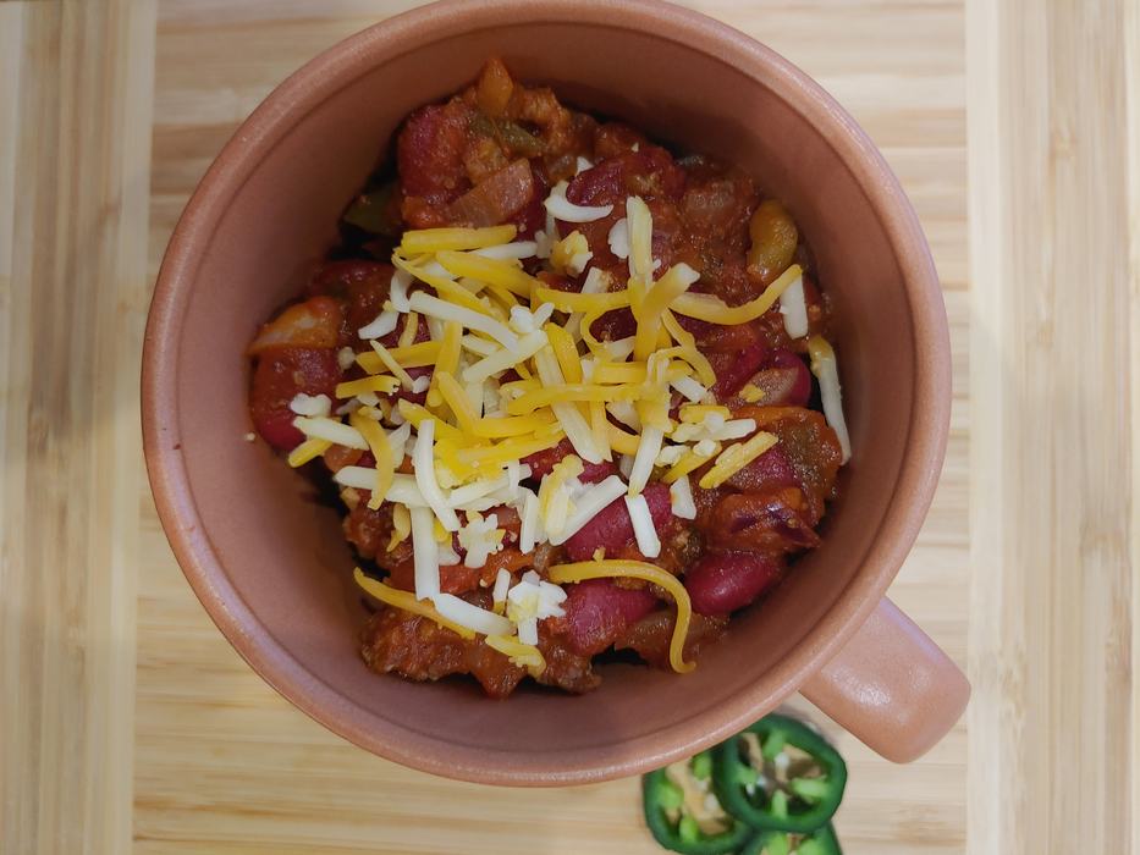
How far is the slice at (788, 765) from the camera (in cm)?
18.4
